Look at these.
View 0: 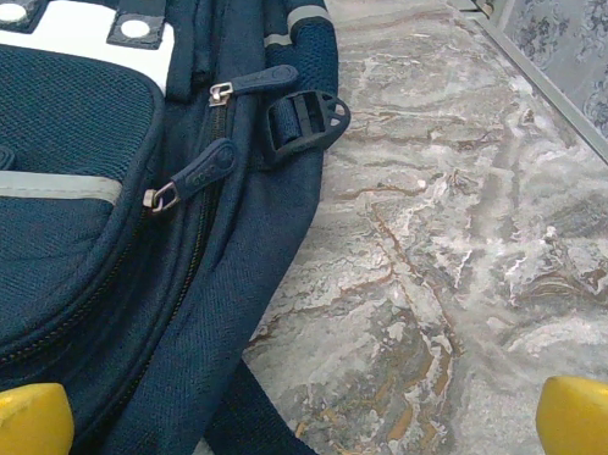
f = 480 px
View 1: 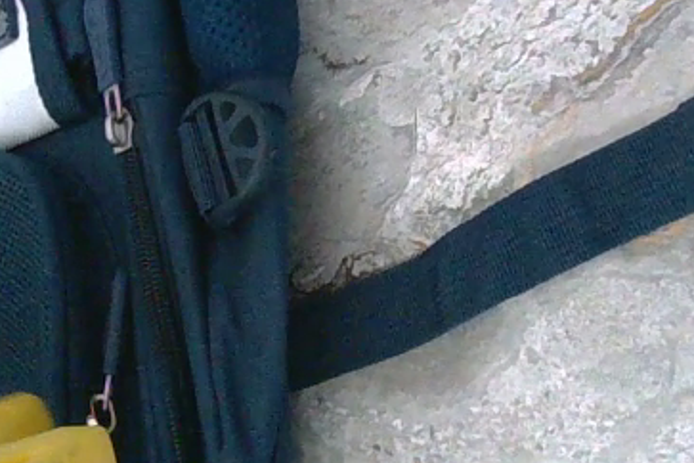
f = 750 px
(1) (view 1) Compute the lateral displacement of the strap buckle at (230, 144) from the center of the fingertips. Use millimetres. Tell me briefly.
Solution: Just about 42 millimetres to the left.
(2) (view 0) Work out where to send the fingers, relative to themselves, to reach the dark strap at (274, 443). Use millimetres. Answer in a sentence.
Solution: You'd move 9 millimetres to the left, 55 millimetres down and 37 millimetres forward.
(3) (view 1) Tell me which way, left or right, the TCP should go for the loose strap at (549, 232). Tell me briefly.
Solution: Right!
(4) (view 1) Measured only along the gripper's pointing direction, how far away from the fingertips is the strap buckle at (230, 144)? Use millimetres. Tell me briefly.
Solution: Looks like 99 millimetres.
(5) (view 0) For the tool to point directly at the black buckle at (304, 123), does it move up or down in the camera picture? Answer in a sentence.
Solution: Nudge it up.
